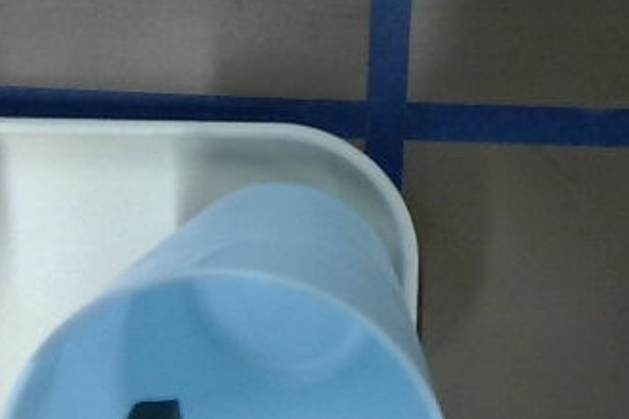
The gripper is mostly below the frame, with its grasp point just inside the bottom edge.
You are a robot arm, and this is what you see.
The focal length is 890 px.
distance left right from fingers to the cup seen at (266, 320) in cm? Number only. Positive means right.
-4.6
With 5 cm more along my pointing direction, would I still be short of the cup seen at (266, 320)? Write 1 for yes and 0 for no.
1
